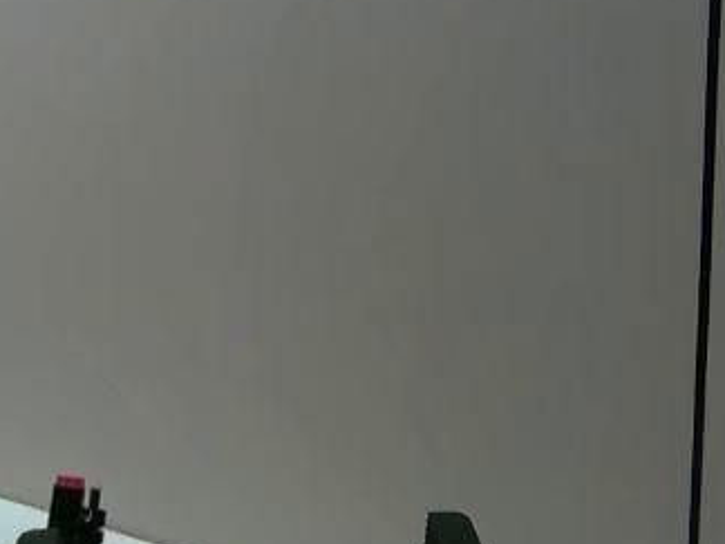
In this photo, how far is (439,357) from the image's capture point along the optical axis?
1.530 feet

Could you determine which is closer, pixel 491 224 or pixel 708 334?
pixel 708 334

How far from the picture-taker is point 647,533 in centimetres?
44.1

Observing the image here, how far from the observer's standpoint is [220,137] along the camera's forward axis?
49.2cm

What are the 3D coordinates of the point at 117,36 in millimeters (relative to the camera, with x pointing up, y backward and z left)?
(138, -504, 144)

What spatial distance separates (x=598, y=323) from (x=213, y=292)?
0.715 feet

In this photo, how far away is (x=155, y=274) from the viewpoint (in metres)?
0.54

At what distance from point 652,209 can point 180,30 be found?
262 millimetres

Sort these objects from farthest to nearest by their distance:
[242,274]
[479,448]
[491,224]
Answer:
1. [242,274]
2. [479,448]
3. [491,224]

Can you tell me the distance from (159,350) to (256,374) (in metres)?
0.07

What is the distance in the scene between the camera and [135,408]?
574 millimetres

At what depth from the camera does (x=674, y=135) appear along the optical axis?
1.283 ft

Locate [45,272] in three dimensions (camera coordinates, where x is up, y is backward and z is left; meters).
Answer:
(0.000, -0.580, 0.216)

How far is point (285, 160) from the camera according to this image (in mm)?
477

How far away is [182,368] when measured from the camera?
547 millimetres

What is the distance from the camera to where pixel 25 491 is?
64.6cm

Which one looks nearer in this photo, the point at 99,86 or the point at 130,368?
the point at 99,86

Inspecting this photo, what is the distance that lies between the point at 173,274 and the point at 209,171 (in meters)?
0.07

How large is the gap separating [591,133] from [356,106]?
114 millimetres

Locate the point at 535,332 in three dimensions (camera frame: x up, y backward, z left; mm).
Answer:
(-29, -440, -81)

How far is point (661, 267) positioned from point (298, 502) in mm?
252

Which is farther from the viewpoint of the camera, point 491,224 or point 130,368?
point 130,368

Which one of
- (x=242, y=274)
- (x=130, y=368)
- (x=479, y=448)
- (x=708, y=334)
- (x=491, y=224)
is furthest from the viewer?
(x=130, y=368)
